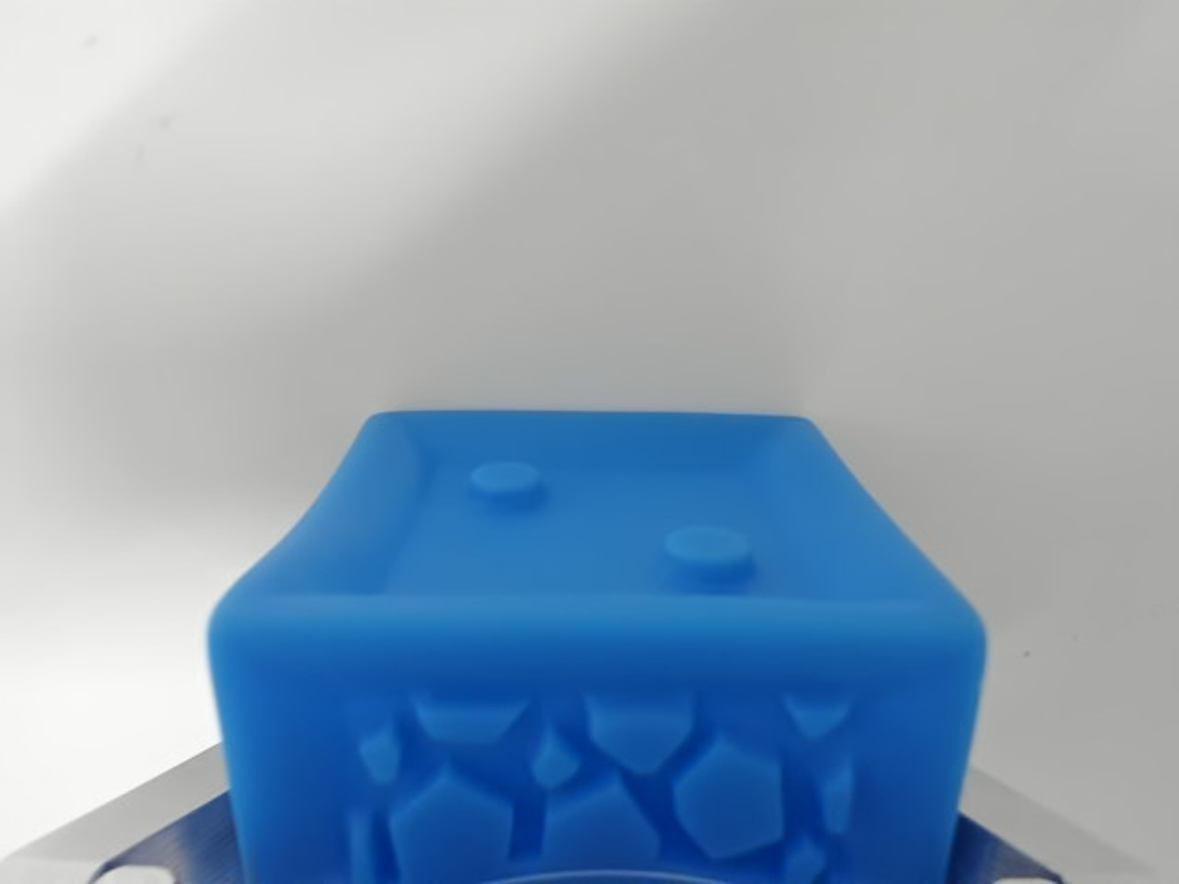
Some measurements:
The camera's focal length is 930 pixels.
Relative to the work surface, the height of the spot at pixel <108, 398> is 0.0 cm.
